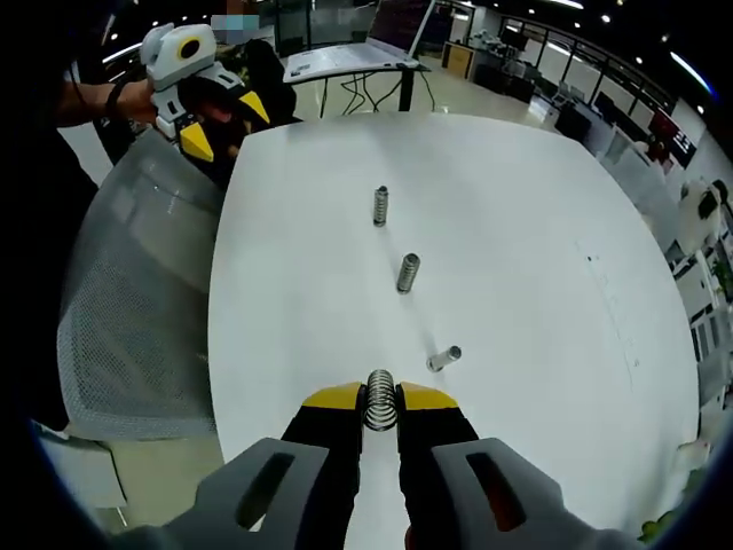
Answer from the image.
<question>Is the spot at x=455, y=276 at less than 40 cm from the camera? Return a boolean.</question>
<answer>True</answer>
